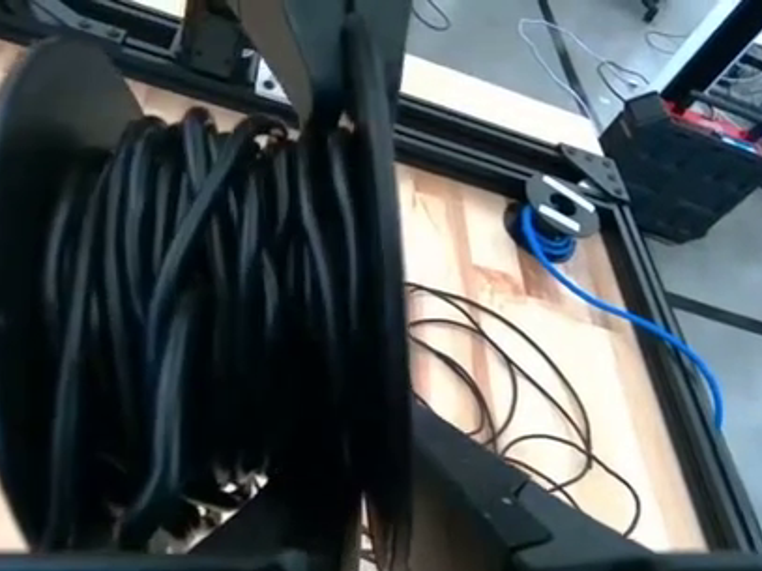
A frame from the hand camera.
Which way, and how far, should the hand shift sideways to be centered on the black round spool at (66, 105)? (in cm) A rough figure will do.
left: 5
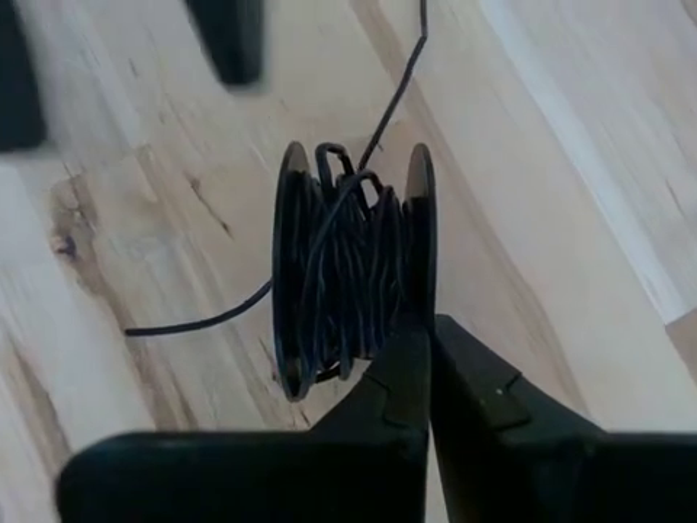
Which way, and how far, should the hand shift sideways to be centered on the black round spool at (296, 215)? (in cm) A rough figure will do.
left: 3
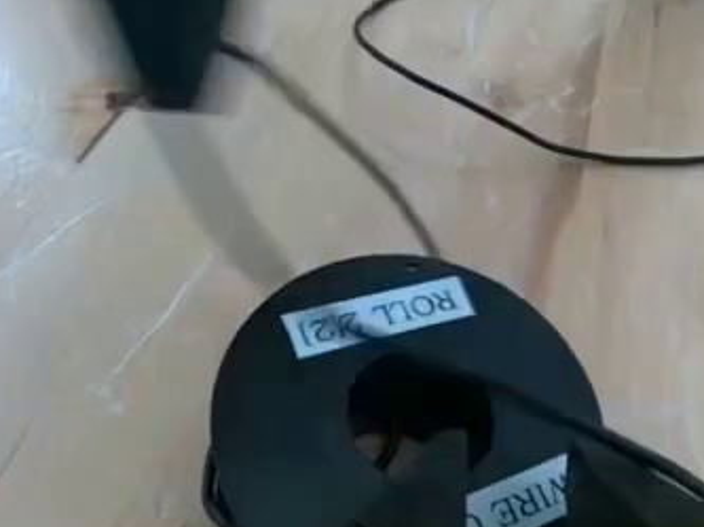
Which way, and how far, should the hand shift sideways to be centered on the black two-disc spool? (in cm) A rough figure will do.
left: 3
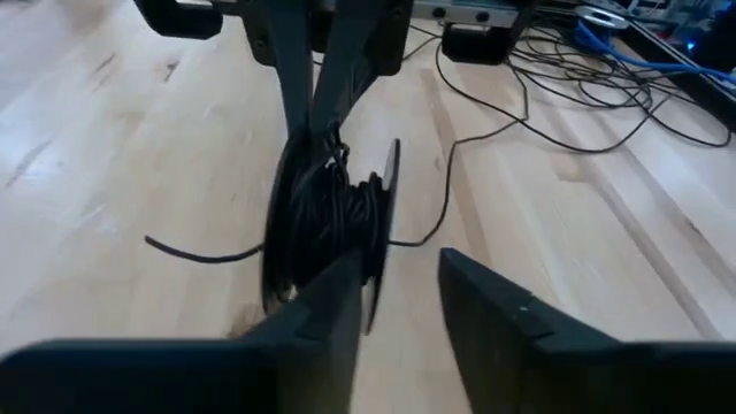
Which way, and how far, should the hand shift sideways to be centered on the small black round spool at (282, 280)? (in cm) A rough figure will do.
left: 4
